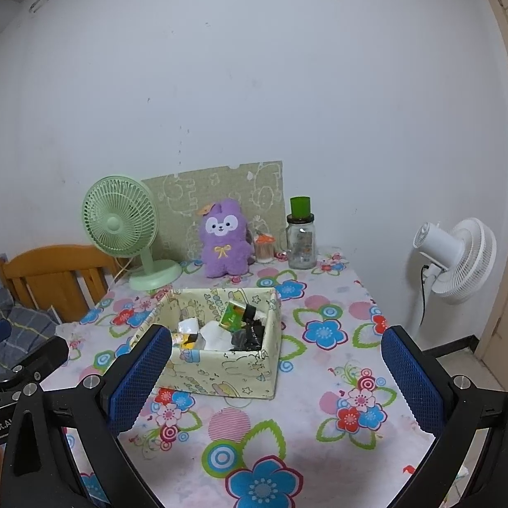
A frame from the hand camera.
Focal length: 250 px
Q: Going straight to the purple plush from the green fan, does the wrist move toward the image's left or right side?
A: right
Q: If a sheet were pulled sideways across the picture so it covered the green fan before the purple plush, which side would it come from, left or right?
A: left
